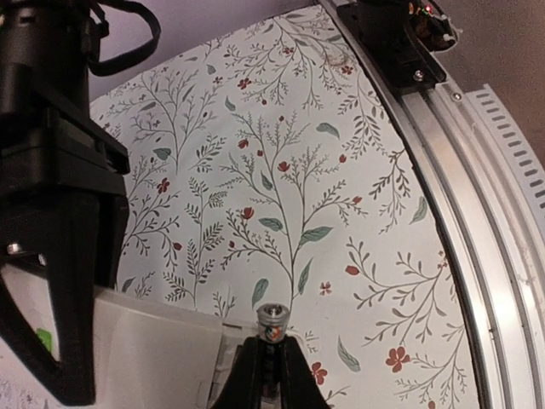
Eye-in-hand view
Operator: I want to know how far the remote control at x=153, y=349 is from the camera. In mm, please.
Robot: 85 millimeters
Operator: The worktop at x=341, y=170: more than 610 millimeters from the lens or not? True or false?
Robot: false
Operator: I'd like the distance from the camera to the surface at x=77, y=114. In mm, please.
Robot: 74 millimeters
Operator: From the camera, how far is the surface at x=411, y=304, in mm?
Robot: 194 millimeters
Operator: quick check: the surface at x=100, y=308 or the surface at x=509, y=157 closer to cam?
Robot: the surface at x=100, y=308
Operator: How far off is the surface at x=138, y=186 from whoever took this picture, in mm?
Robot: 334 millimeters
Operator: Do you think the surface at x=175, y=355 or the surface at x=295, y=180 is closer to the camera?
Robot: the surface at x=175, y=355
Operator: What's the 3D distance the surface at x=175, y=355 to the worktop at x=341, y=170, in mm?
Robot: 214 millimeters
